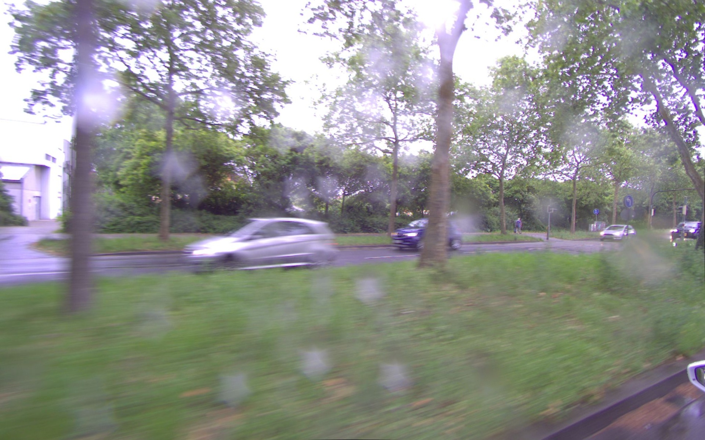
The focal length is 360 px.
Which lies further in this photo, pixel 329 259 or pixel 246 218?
pixel 246 218

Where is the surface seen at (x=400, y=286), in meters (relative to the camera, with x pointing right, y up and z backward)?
(0.75, -1.02, -5.97)

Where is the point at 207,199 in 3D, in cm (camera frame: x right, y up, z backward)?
(-1355, 204, -3310)

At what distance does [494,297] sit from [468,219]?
32.6 meters

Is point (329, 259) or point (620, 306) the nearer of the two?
point (620, 306)

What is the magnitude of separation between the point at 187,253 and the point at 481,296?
42.0ft

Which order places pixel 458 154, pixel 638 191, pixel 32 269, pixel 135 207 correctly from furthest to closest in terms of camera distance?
pixel 638 191 > pixel 458 154 > pixel 135 207 > pixel 32 269

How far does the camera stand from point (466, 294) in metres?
5.73

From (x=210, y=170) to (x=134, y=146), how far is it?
4663 millimetres

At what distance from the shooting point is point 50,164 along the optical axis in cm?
4304

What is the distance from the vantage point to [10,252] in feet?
44.2

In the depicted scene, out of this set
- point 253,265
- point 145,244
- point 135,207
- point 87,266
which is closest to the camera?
point 87,266

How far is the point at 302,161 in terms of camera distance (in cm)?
2334

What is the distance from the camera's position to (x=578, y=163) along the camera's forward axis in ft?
133

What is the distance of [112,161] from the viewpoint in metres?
26.4

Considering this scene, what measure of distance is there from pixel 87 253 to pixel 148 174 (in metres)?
20.7

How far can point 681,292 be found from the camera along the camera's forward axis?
6012mm

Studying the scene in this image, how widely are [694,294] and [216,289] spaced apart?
7.87m

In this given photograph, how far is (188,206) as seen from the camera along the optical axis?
2856cm

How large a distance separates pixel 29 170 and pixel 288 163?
115 ft

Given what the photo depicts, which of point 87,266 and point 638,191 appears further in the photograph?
point 638,191

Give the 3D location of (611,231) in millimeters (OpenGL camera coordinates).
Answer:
(23516, -783, -33127)

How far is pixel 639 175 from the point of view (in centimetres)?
4832
